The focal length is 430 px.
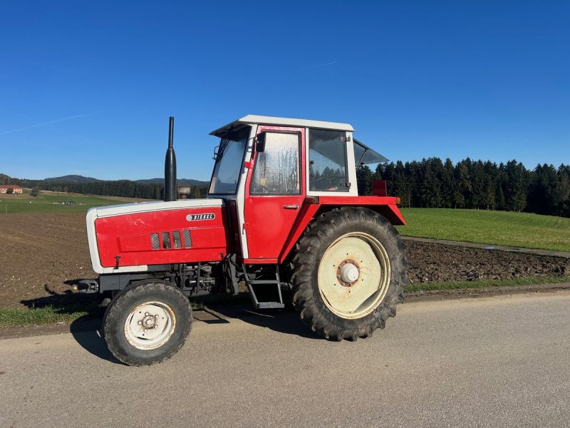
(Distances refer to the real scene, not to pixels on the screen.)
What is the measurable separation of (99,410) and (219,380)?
0.96m

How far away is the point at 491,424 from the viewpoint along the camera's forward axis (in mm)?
3082

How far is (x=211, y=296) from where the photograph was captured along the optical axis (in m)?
6.51

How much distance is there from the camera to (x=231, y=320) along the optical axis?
17.9 ft

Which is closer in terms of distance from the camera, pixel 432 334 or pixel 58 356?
pixel 58 356

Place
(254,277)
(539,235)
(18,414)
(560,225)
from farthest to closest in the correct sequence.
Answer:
(560,225) → (539,235) → (254,277) → (18,414)

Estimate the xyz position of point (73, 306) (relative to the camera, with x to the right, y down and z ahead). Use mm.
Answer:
(-2910, 1267, 5930)

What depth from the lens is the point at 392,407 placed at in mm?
3293

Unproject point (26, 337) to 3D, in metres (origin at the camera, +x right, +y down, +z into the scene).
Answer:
(-2.81, 1.33, 4.69)

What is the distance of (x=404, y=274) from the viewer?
519 centimetres

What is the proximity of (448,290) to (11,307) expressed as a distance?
6985mm

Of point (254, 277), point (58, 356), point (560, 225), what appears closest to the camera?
point (58, 356)

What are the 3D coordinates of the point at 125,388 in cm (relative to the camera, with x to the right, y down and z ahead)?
(-132, 144, 358)

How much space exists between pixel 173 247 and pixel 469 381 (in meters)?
3.10

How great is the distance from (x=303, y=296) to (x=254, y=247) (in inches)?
29.2

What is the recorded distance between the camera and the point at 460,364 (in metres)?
4.18

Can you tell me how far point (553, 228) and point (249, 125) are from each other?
3837cm

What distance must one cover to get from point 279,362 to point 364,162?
2637mm

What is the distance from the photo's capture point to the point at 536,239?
2198 centimetres

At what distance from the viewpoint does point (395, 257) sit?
5090 millimetres

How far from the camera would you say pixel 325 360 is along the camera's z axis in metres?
4.24

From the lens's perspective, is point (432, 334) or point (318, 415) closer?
point (318, 415)

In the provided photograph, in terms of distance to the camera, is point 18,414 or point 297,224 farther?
point 297,224
